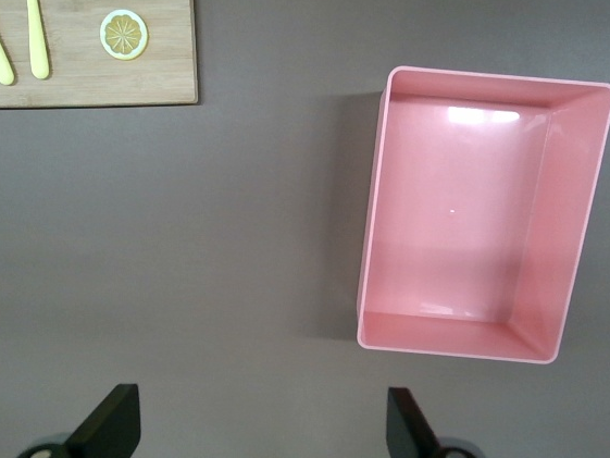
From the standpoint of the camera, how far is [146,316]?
0.603 meters

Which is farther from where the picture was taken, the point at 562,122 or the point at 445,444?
the point at 445,444

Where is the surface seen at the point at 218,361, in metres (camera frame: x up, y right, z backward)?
(-0.197, -0.129, -0.615)

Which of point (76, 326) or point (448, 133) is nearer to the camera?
point (448, 133)

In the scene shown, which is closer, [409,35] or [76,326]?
[409,35]

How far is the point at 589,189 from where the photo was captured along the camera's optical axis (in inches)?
18.64

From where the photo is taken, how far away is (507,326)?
0.588 metres

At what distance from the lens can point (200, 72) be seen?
545mm

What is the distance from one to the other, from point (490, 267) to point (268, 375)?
35.5 cm

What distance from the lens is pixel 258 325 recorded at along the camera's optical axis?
604mm

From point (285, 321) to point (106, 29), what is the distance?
1.473ft

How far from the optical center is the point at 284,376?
2.025 feet

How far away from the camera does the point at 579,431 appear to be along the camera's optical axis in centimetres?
62.5

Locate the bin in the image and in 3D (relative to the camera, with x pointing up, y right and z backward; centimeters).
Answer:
[374,208], at (2.3, 7.9, -48.3)

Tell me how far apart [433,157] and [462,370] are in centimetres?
31.2

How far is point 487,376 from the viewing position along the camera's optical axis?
0.613m

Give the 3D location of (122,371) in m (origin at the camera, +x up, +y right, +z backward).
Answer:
(-0.215, -0.276, -0.619)

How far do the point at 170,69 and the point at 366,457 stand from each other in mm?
626
